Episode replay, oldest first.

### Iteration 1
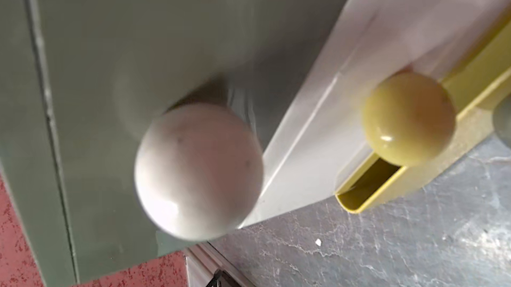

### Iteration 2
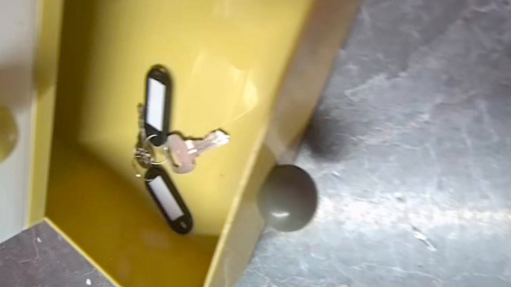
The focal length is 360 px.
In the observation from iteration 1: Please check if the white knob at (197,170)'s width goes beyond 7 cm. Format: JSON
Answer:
{"value": false}
